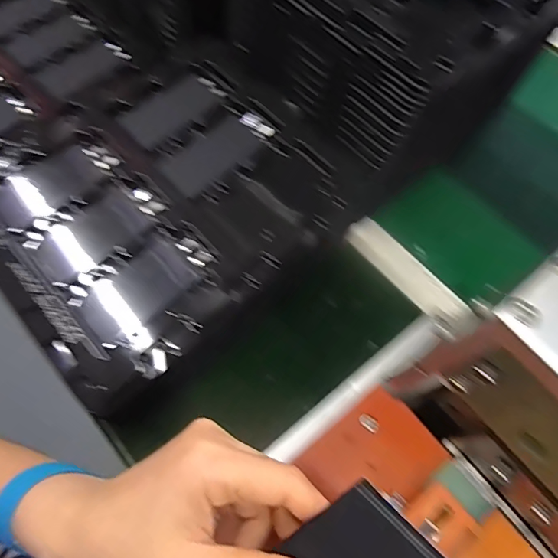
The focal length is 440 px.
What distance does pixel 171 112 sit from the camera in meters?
0.370

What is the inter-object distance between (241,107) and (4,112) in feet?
0.797

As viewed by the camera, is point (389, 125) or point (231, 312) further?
point (389, 125)

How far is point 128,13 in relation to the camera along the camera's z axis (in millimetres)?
504

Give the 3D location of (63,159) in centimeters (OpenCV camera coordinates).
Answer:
(-17.7, -9.7, 34.3)

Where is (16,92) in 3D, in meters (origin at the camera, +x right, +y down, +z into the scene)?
(-0.277, -0.196, 0.437)

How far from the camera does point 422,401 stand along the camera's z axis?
0.297m

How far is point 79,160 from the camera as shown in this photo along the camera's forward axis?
1.122 feet

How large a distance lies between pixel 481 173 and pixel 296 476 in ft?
1.567

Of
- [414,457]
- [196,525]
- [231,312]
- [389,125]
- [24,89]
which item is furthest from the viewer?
[24,89]

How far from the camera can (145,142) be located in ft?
1.170

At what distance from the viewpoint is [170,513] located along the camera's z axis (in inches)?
7.36

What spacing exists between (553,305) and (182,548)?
0.184m

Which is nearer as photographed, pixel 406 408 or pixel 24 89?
pixel 406 408

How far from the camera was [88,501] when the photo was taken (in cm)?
20.7

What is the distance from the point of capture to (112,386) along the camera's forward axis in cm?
27.6

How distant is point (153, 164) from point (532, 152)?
454mm

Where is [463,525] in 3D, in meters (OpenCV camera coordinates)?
(0.103, 0.139, 0.261)

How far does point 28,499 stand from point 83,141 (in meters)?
0.262

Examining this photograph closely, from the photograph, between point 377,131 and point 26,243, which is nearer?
point 26,243

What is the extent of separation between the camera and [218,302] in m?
0.308

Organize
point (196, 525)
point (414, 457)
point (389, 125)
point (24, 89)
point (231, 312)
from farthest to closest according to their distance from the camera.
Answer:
point (24, 89)
point (389, 125)
point (231, 312)
point (414, 457)
point (196, 525)

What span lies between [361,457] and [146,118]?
31.0 cm
